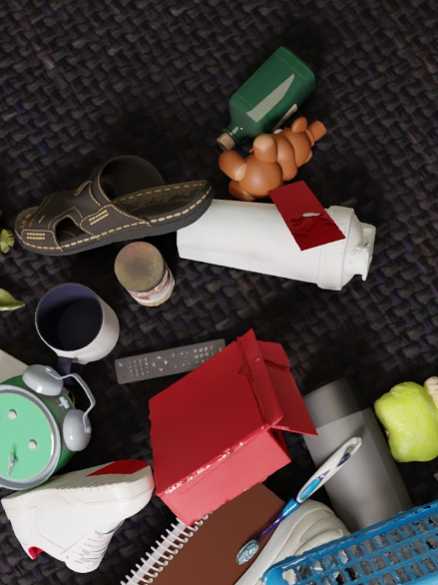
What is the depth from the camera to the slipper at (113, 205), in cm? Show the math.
Opposite edges: (13, 226), (210, 183)
True size across the line of sight ≈ 23.0 cm
Apparent size = √((210 - 13)² + (226 - 183)²) = 202 px
Focal length ≈ 920 px
Depth = focal length × true size / apparent size = 920 × 23.0 / 202 = 104.8 cm
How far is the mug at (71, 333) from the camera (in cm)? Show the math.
Opposite edges: (55, 286), (98, 360)
True size across the line of sight ≈ 9.9 cm
Apparent size = √((98 - 55)² + (360 - 286)²) = 86 px
Depth = focal length × true size / apparent size = 920 × 9.9 / 86 = 105.9 cm
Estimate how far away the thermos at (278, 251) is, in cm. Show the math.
Opposite edges: (176, 231), (368, 270)
True size across the line of sight ≈ 22.6 cm
Apparent size = √((368 - 176)² + (270 - 231)²) = 196 px
Depth = focal length × true size / apparent size = 920 × 22.6 / 196 = 106.1 cm
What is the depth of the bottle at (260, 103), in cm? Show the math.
Opposite edges: (304, 62), (221, 147)
True size across the line of sight ≈ 14.2 cm
Apparent size = √((304 - 221)² + (147 - 62)²) = 119 px
Depth = focal length × true size / apparent size = 920 × 14.2 / 119 = 109.8 cm
